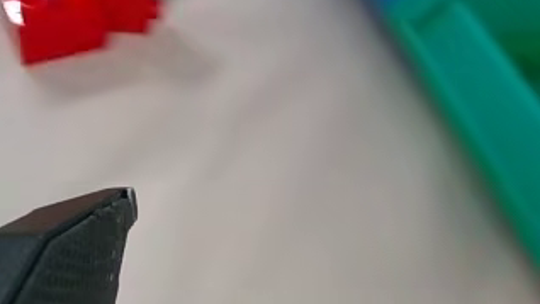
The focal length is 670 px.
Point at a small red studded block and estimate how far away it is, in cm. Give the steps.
Position in the image: (50, 9)
Edge pixels: (3, 20), (96, 0)
Span in pixels = √((96 - 3)² + (20 - 0)²) = 95 px
Actual span ≈ 3.2 cm
Distance = focal length · actual span / span in pixels = 670 · 3.2 / 95 = 22.6 cm
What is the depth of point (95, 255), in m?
0.085
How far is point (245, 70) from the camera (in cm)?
26.9
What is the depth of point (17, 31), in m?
0.228
